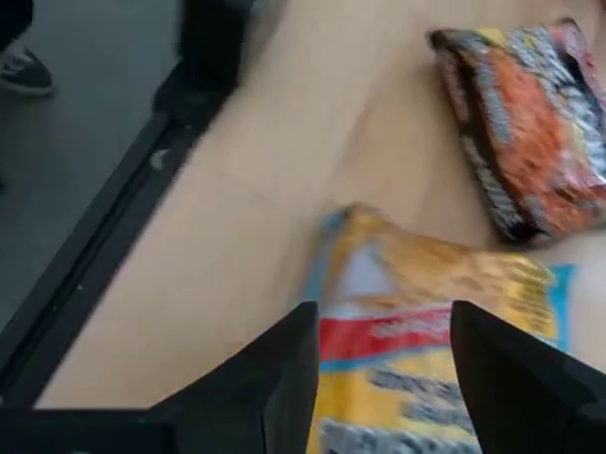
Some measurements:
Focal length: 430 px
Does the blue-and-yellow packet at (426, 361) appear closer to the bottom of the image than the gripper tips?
Yes.

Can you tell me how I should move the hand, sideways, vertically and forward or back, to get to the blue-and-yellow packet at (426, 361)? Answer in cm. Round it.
Go 2 centimetres to the right, 4 centimetres down and 4 centimetres forward.

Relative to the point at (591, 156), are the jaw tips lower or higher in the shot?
The jaw tips are lower in the shot.

